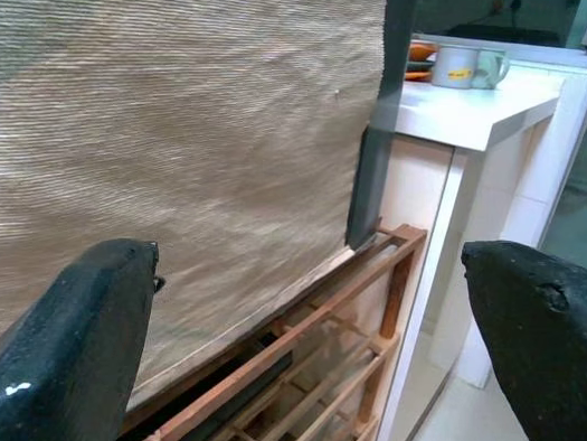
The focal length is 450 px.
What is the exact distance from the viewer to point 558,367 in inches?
2.82

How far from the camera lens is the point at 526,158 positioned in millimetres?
942

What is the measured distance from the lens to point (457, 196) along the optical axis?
593 millimetres

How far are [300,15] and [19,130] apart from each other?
0.595 feet

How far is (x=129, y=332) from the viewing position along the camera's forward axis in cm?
8.1

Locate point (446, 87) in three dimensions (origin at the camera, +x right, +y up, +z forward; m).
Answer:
(0.294, 0.255, 0.854)

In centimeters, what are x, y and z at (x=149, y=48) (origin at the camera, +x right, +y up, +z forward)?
(-6.8, 8.0, 20.3)

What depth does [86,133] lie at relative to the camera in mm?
195

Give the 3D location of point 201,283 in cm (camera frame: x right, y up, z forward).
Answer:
(-6.0, -4.1, 28.8)

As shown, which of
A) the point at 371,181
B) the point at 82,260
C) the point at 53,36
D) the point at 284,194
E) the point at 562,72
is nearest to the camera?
the point at 82,260

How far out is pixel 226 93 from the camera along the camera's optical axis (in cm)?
24.9

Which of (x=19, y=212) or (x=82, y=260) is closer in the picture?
(x=82, y=260)

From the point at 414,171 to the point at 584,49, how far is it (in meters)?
0.562

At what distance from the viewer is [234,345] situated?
34.2cm

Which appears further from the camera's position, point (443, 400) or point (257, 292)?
point (443, 400)

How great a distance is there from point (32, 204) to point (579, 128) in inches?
39.64

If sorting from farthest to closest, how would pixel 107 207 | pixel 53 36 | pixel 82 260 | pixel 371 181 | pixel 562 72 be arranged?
1. pixel 562 72
2. pixel 371 181
3. pixel 107 207
4. pixel 53 36
5. pixel 82 260

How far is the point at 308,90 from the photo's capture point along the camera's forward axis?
31.0 centimetres

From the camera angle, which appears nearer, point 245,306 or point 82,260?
point 82,260

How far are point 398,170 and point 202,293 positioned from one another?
0.402 meters

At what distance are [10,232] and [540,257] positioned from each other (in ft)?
0.650

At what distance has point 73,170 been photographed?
0.643 ft

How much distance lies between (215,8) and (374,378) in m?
0.624
